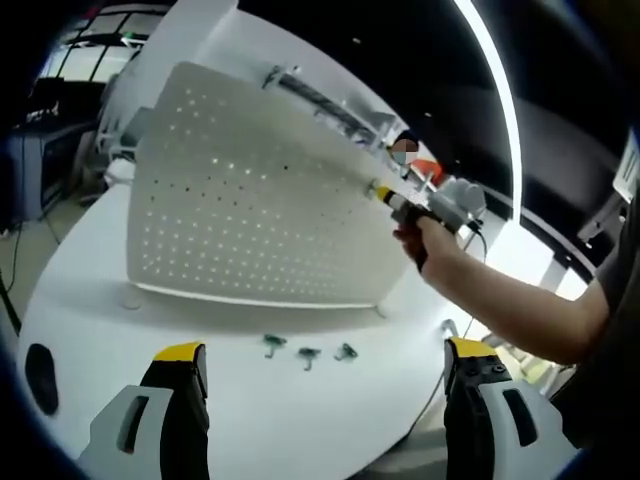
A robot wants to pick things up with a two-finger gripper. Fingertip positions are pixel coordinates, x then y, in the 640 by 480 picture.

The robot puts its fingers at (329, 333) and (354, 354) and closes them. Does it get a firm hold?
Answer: No

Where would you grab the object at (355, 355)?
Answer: [[335, 340], [361, 363]]

